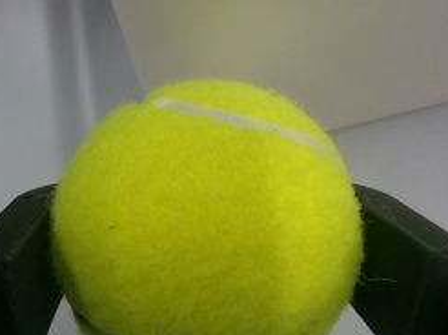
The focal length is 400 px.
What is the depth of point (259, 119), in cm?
7.6
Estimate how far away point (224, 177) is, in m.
0.070
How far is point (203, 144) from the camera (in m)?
0.072
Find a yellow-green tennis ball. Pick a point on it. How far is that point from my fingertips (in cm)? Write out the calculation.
Where the fingertips would meet: pixel (201, 241), depth: about 11.2 cm
Yellow-green tennis ball: pixel (206, 223), depth: about 6.8 cm
Ahead = object depth - fingertip depth = 6.8 - 11.2 = -4.4 cm
Right of the fingertips: about -0.3 cm
Down from the fingertips: about -0.6 cm
Total distance = sqrt(ahead^2 + right^2 + down^2) = sqrt((-4.4)^2 + (-0.3)^2 + (-0.6)^2) = 4.5 cm
